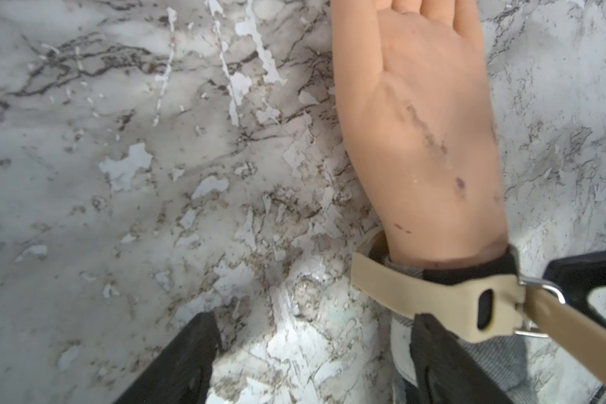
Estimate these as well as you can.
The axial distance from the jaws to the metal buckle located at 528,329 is 0.009 m.
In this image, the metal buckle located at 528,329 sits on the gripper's right.
